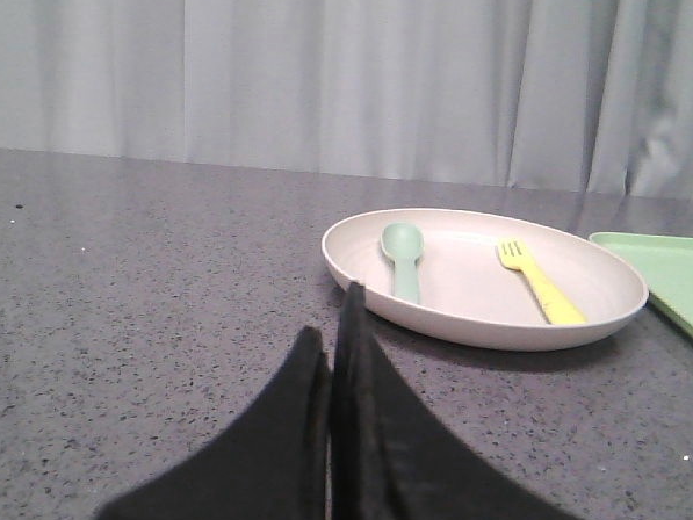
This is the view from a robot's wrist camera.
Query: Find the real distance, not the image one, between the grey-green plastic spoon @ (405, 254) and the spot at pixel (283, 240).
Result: Measured in 3D, the distance from the grey-green plastic spoon @ (405, 254) to the spot at pixel (283, 240) is 4.7 in.
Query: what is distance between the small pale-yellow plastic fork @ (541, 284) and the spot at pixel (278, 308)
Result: Between the small pale-yellow plastic fork @ (541, 284) and the spot at pixel (278, 308), the distance is 7.5 in.
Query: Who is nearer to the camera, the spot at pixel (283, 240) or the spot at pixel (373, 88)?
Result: In this photo, of the spot at pixel (283, 240) and the spot at pixel (373, 88), the one closer to the camera is the spot at pixel (283, 240).
